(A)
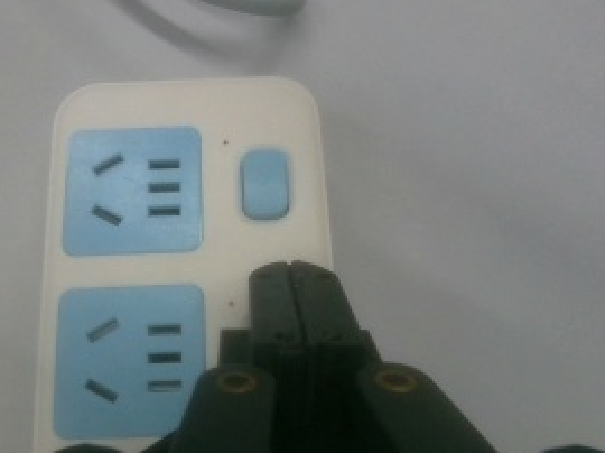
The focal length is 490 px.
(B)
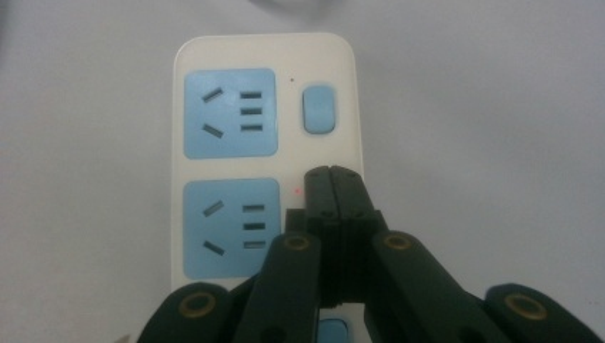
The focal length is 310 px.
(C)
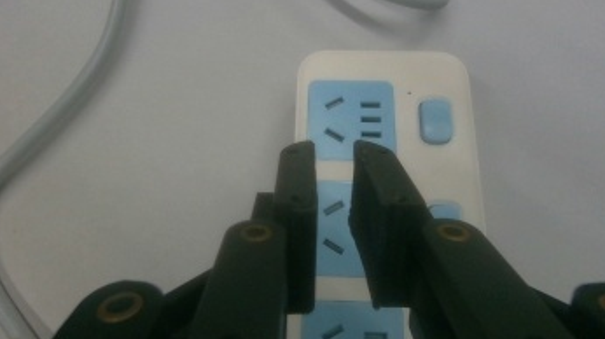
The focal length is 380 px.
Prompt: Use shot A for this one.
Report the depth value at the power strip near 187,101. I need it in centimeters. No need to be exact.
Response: It's about 13 cm away.

